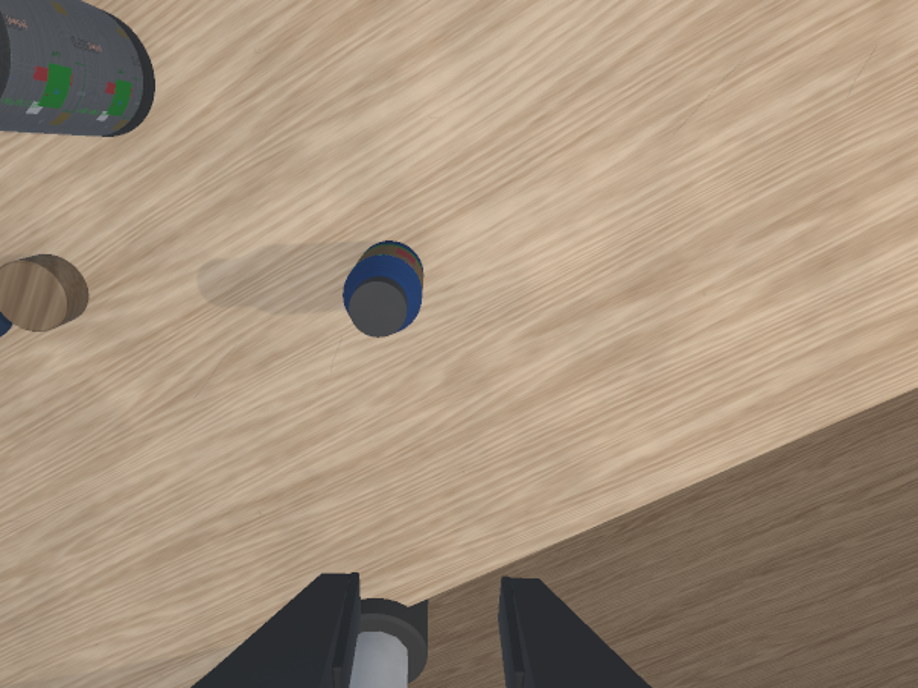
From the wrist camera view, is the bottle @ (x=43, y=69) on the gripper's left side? yes
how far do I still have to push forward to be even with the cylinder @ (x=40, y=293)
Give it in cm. 23.9 centimeters forward.
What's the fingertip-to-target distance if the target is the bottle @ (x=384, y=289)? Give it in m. My estimate: 0.181 meters.
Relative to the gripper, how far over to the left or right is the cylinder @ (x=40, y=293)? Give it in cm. 25.1 centimeters left to line up with the cylinder @ (x=40, y=293).
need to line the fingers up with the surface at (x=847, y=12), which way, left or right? Easy: right.
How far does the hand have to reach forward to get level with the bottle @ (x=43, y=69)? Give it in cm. About 16.9 centimeters.
